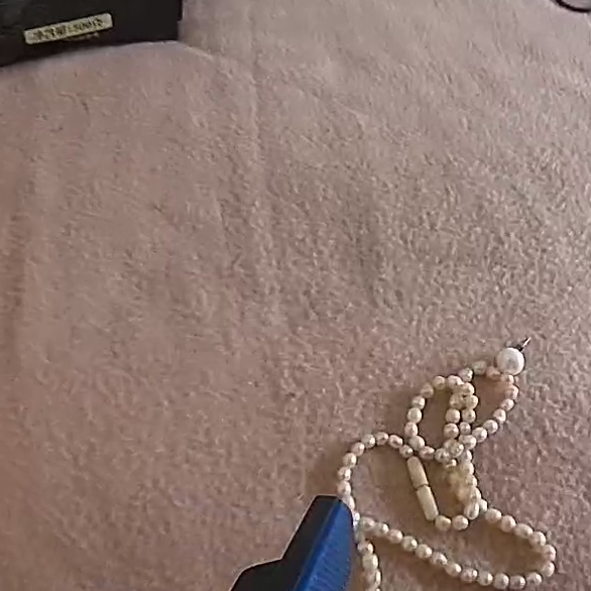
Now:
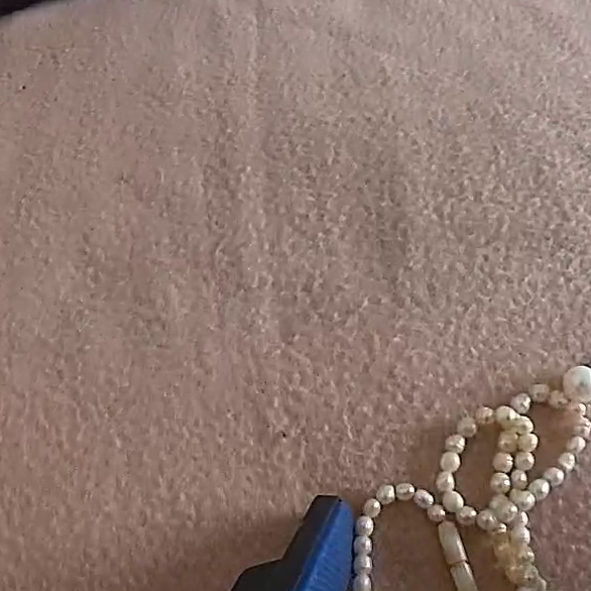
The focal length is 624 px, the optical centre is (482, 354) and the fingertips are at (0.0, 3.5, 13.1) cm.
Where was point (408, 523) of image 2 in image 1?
[385, 459]
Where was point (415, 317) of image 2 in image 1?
[386, 314]
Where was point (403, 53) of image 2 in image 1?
[374, 112]
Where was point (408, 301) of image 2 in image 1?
[382, 303]
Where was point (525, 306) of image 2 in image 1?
[469, 307]
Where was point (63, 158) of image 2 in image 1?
[103, 189]
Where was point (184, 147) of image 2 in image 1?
[203, 184]
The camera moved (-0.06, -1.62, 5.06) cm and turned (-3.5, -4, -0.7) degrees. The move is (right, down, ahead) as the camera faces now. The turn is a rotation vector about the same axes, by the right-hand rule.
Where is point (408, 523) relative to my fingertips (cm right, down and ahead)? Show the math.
In image 1: (385, 459)
Lens distortion: small
Without the rotation = (385, 459) rotated by (3.5, 4, 0.7) degrees = (429, 419)
Shift in y = 419 − 523 = -104 px
Pixels from centre = 419 − 354 = 65 px
Depth = (focal length × move down − pixels from centre × move ahead) / shift = (624 × (-1.62) − 65 × 5.06) / (-104) = (-1010.88 − 328.9) / (-104) = -1339.78 / (-104) = 12.9 cm
Right of the camera = (x − centre x) × depth / focal length = (408 − 482) × 12.9 / 624 = -1.5 cm
Down from the camera = (y − centre y) × depth / focal length = (523 − 354) × 12.9 / 624 = 3.5 cm
From the fingertips = (right, down, depth) − fingertips = (-1.5, 3.5, 12.9) − (0.0, 3.5, 13.1) = (-1.5, 0.0, -0.2) cm
Would the fingertips close on that exact spot? yes
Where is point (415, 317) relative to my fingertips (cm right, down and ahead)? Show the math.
In image 1: (386, 314)
Lens distortion: small
Without the rotation = (386, 314) rotated by (3.5, 4, 0.7) degrees = (431, 275)
Shift in y = 275 − 317 = -42 px
Pixels from centre = 275 − 354 = -79 px
Depth = (focal length × move down − pixels from centre × move ahead) / shift = (624 × (-1.62) − (-79) × 5.06) / (-42) = (-1010.88 − (-399.74)) / (-42) = -611.14 / (-42) = 14.6 cm
Right of the camera = (x − centre x) × depth / focal length = (415 − 482) × 14.6 / 624 = -1.6 cm
Down from the camera = (y − centre y) × depth / focal length = (317 − 354) × 14.6 / 624 = -0.9 cm
From the fingertips = (right, down, depth) − fingertips = (-1.6, -0.9, 14.6) − (0.0, 3.5, 13.1) = (-1.6, -4.4, 1.5) cm
Would the fingertips close on that exact spot? no
